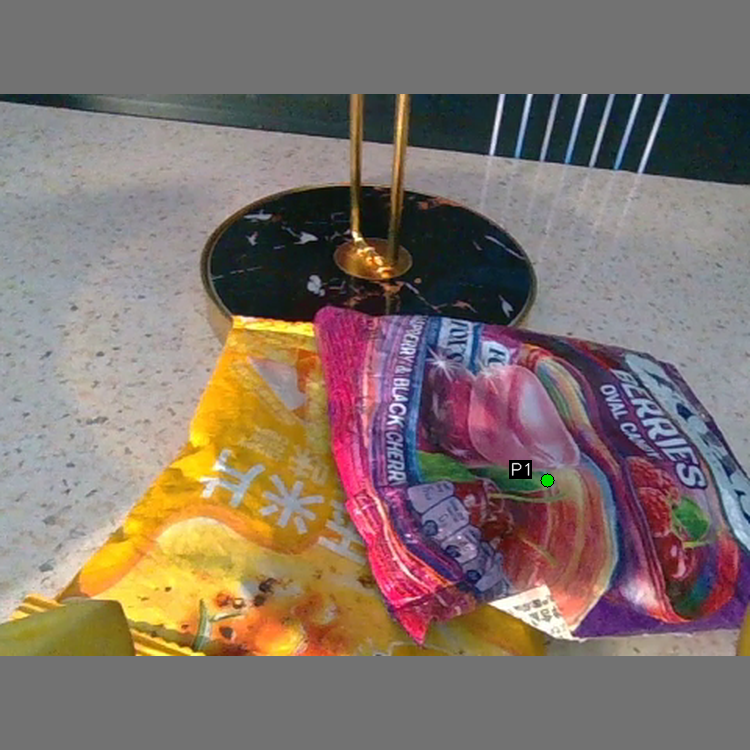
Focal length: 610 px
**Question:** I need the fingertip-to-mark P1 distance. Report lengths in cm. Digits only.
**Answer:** 7.6

